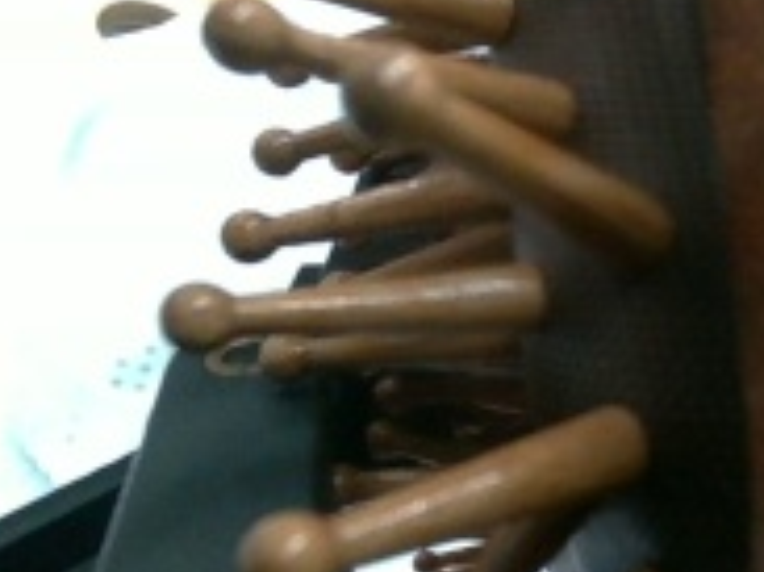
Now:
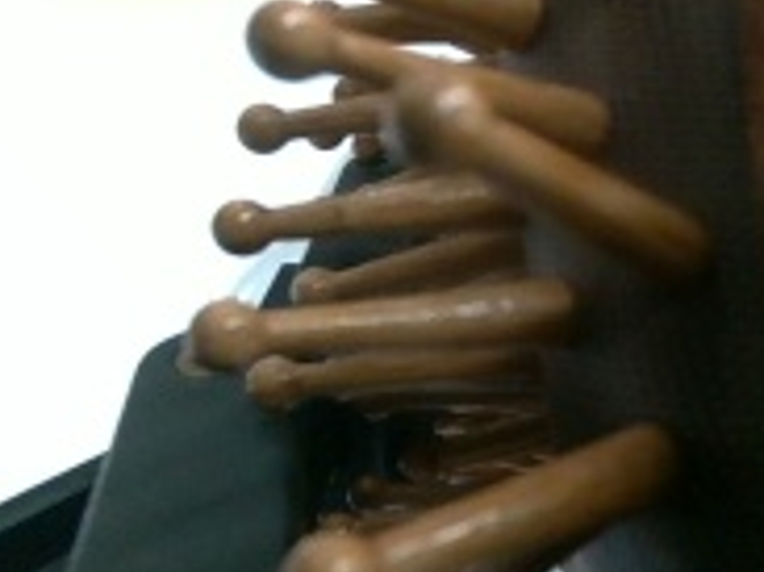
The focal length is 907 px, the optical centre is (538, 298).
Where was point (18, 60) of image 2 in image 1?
out of view
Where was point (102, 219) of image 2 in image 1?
out of view
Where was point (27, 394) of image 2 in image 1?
out of view
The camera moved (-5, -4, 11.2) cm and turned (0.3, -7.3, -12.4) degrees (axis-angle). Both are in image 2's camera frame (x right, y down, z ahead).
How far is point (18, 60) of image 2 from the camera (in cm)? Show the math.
Match in image 1: out of view, so can't triangulate
Depth ≈ 24.7 cm
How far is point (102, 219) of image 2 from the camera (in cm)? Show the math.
Match in image 1: out of view, so can't triangulate
Depth ≈ 23.4 cm
